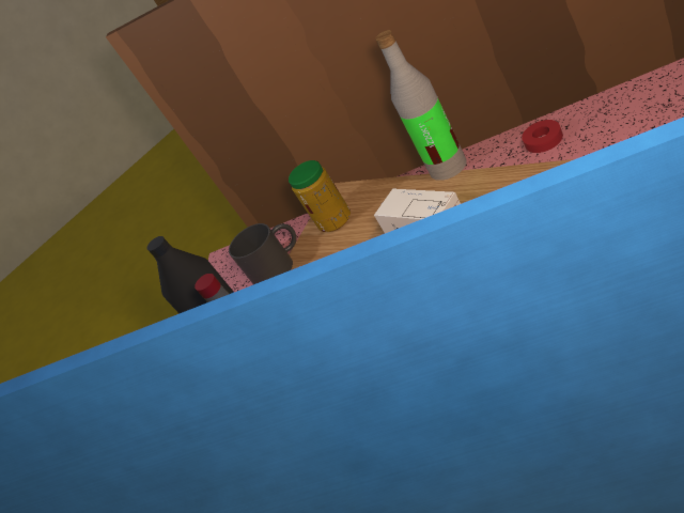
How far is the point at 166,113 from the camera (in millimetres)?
1698

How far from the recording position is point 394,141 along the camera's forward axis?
1752mm

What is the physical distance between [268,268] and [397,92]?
404 mm

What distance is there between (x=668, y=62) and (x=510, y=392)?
1.192 metres

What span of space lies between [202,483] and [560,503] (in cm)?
40.9

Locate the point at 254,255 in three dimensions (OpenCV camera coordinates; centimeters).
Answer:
(-16.2, -0.1, 139.2)

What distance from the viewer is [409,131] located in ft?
4.505

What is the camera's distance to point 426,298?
644 mm

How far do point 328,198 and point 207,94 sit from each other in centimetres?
44.3

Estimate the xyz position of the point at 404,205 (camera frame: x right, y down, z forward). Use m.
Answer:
(0.108, -0.087, 1.283)

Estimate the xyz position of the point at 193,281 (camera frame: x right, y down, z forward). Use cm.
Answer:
(-22.3, 3.8, 112.2)

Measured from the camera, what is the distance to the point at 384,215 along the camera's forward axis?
4.236 feet

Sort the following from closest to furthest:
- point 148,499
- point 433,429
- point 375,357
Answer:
point 375,357 → point 433,429 → point 148,499

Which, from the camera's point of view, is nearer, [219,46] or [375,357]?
[375,357]

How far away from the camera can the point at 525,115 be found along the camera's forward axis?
1711 millimetres

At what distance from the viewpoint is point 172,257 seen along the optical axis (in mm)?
1115

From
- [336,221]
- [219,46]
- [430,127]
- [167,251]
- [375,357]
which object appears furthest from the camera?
[219,46]

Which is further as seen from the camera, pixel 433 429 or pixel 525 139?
pixel 525 139

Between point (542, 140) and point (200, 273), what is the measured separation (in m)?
0.654

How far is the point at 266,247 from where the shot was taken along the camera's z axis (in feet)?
4.588

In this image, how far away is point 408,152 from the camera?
5.813 ft

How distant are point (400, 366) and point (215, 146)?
1170 mm

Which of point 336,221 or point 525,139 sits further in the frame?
point 336,221
